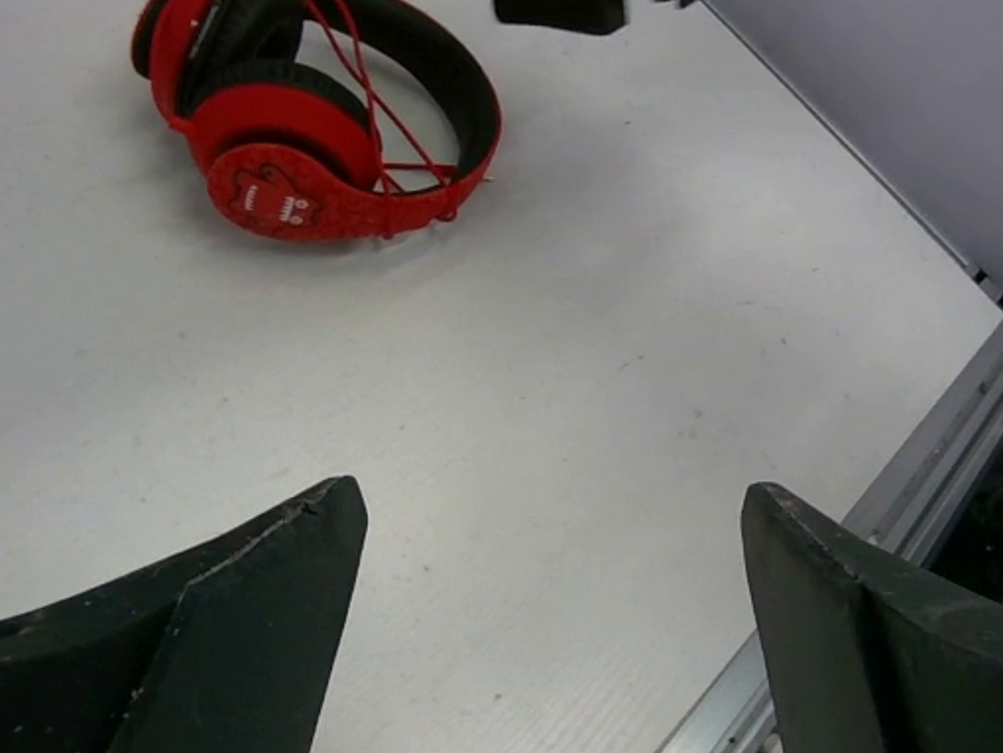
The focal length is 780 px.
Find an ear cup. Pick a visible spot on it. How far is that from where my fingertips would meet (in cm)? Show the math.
Where the fingertips would meet: pixel (549, 497), depth ≈ 14.9 cm
Ear cup: pixel (262, 99), depth ≈ 33.9 cm
Forward = object depth − fingertip depth = 33.9 − 14.9 = 19.0 cm
Right of the fingertips ≈ -13.4 cm
Down from the fingertips ≈ -15.5 cm
Total distance = √(forward² + right² + down²) = √(19.0² + (-13.4)² + (-15.5)²) = 27.9 cm
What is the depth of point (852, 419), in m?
0.512
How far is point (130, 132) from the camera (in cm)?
39.7
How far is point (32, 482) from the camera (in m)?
0.308
